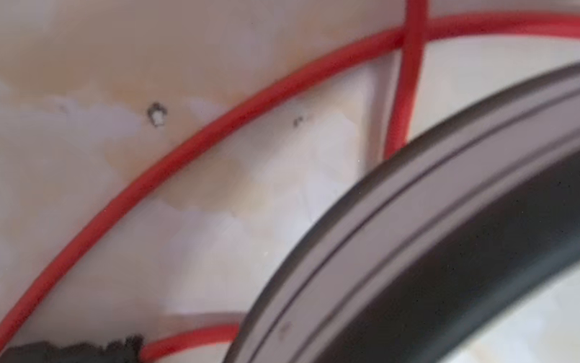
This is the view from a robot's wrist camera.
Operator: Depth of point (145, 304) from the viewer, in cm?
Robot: 9.0cm
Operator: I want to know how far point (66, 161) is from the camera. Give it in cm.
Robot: 8.0cm
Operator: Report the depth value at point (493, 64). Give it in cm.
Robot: 9.5cm
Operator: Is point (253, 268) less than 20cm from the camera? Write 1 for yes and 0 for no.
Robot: 1
